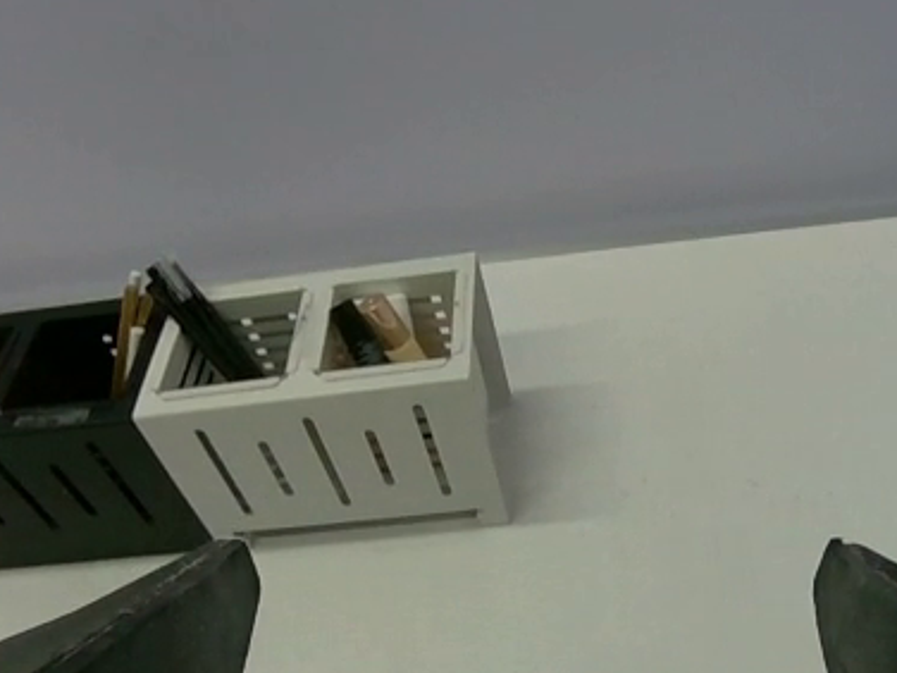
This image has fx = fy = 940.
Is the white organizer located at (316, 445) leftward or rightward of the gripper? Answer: Left, as far as I can tell.
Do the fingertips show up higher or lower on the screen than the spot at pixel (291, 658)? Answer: The fingertips are higher in the shot.
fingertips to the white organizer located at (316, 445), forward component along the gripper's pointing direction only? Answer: Approximately 254 mm.
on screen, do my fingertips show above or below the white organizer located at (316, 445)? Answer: In the 2D image, the fingertips are below the white organizer located at (316, 445).
